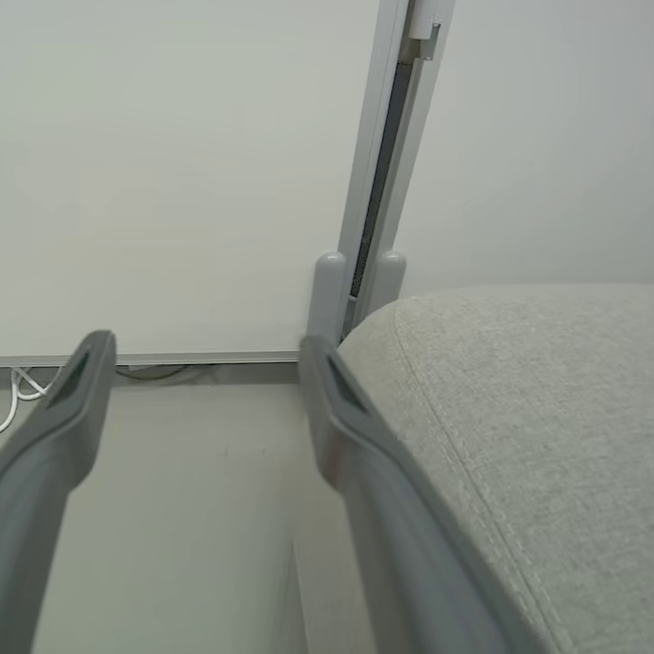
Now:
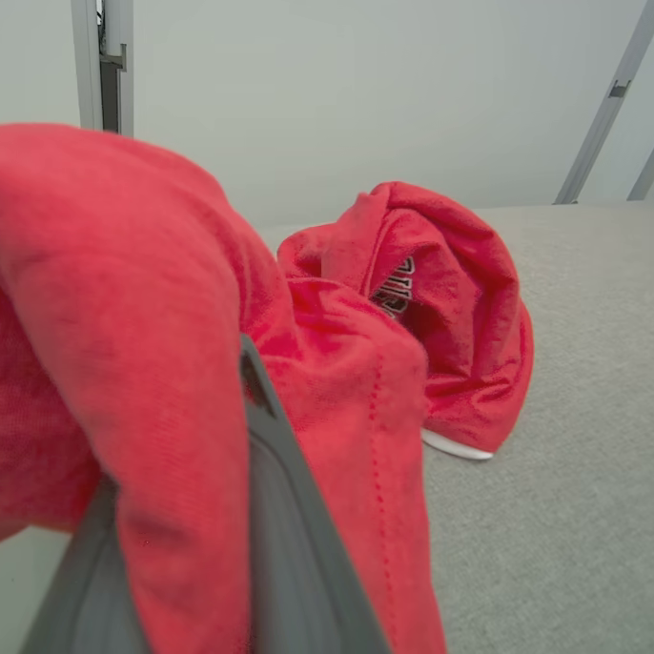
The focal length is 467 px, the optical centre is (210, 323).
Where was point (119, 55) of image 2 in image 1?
[427, 39]
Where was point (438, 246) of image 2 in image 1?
out of view
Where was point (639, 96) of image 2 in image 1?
out of view
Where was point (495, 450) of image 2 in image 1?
out of view
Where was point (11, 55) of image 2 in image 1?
[299, 36]
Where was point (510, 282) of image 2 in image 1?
out of view
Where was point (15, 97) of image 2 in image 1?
[292, 87]
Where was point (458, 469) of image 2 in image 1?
out of view
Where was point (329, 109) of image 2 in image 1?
out of view
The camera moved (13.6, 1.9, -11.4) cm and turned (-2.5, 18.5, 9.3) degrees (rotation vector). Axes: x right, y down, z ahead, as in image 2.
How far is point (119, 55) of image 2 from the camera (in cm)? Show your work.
In image 1: (427, 39)
Lens distortion: too large to triangulate
Estimated depth ~ 61.5 cm
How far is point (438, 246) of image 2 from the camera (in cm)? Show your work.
In image 1: out of view, so can't triangulate
Estimated depth ~ 23.5 cm
